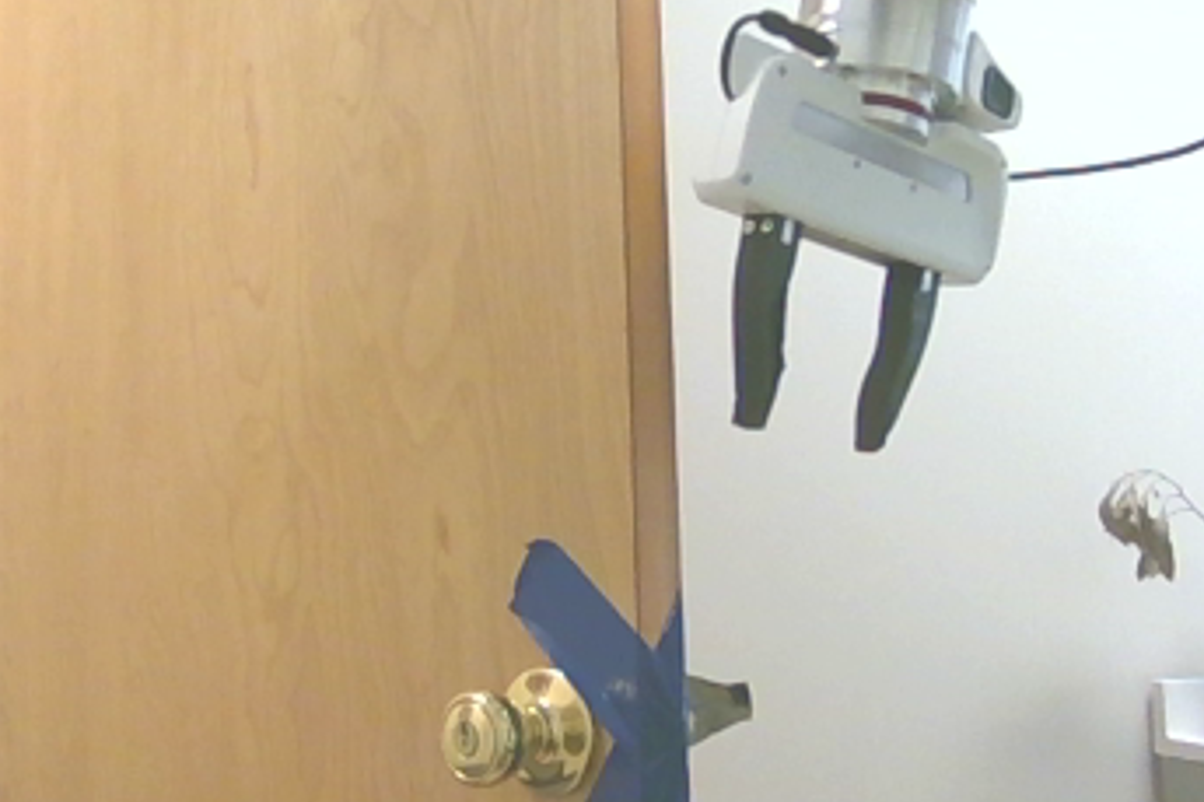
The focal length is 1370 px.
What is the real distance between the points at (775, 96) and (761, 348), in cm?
12.0
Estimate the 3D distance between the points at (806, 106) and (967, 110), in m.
0.105
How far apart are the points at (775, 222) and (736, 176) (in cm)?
3.6
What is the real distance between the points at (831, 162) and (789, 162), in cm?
2.9
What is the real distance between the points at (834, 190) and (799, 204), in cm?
2.4
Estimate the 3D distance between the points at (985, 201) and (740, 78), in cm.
17.6
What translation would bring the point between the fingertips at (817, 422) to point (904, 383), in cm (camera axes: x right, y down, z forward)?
5.0, -2.0, 1.5
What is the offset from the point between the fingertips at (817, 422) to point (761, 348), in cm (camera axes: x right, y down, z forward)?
-3.6, -3.6, -3.0
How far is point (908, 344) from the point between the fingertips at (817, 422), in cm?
6.8
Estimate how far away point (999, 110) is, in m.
0.711
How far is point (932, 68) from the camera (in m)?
0.669
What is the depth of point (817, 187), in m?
0.668
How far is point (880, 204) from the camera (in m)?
0.691
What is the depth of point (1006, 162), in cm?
72.7
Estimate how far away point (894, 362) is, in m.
0.716
